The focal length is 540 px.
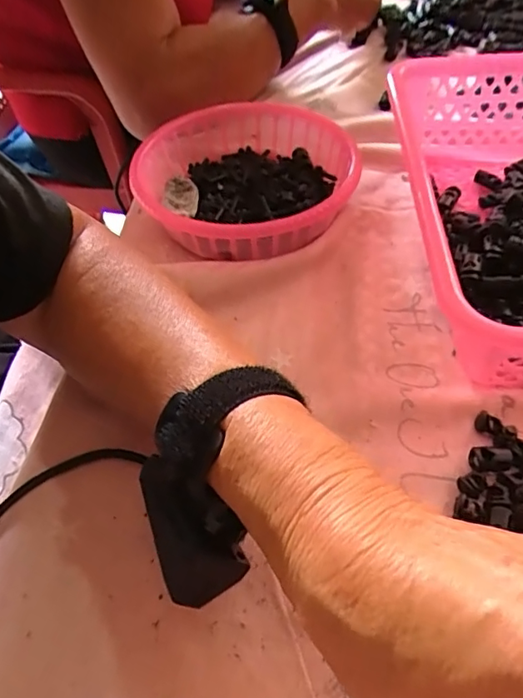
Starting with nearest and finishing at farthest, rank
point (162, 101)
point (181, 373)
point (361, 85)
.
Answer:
1. point (181, 373)
2. point (162, 101)
3. point (361, 85)

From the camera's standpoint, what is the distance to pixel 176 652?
0.242 meters

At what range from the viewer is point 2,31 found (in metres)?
0.620

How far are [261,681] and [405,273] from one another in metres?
0.270

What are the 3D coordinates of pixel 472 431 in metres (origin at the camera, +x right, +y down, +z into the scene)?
(0.120, 0.046, 0.304)

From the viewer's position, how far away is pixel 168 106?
1.527 ft

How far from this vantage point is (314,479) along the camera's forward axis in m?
0.187

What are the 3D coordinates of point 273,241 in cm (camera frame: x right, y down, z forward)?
(0.8, -7.4, 37.0)

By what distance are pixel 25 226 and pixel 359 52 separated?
495mm

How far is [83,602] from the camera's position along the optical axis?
0.257 metres

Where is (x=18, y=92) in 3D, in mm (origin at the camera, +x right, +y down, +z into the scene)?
(-303, -320, 670)

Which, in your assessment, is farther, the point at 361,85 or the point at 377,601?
the point at 361,85

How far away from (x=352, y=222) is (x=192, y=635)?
0.301 metres

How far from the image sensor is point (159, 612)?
0.252 metres

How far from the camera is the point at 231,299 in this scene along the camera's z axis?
0.380m

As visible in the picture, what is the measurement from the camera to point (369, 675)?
153mm

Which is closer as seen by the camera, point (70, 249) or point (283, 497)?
point (283, 497)

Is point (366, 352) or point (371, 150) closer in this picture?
point (366, 352)

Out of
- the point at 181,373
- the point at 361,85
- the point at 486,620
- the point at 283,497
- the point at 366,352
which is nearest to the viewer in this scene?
the point at 486,620

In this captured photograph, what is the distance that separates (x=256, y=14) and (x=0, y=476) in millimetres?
462

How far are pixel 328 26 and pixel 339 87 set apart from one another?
98 millimetres

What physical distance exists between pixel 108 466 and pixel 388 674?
196 mm

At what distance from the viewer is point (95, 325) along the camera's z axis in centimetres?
26.6
